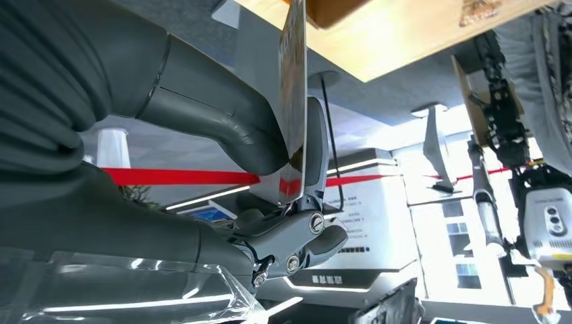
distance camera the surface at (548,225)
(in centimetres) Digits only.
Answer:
138.1
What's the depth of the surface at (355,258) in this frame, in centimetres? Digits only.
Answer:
549.8
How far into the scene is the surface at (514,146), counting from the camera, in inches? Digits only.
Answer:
58.8
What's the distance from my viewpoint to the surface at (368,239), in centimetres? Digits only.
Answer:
535.9
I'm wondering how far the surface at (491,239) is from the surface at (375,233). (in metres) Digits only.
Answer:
3.794
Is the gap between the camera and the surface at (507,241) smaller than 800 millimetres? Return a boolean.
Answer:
False
